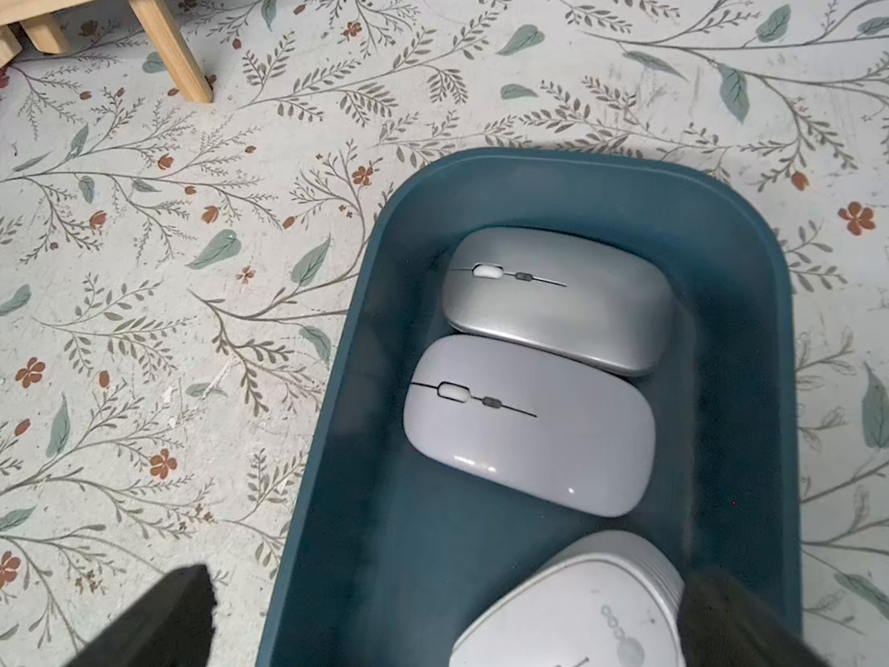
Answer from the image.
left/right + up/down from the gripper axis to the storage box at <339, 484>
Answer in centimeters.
Left by 4.6 cm, then down by 7.1 cm.
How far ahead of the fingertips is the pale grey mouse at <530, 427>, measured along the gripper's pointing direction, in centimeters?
11.8 cm.
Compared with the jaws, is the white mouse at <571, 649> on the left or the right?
Right.
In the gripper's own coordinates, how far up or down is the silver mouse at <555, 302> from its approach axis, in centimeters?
Down by 2.8 cm.
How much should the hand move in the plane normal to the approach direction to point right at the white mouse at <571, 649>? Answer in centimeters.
Right by 4.2 cm, then down by 10.4 cm.
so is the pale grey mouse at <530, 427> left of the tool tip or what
No.
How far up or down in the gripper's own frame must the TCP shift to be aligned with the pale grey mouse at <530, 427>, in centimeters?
Down by 6.3 cm.
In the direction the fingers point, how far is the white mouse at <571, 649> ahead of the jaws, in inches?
2.2 in.
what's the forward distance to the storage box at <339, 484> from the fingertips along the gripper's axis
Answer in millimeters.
96 mm.
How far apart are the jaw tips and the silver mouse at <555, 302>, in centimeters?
16.7 cm.
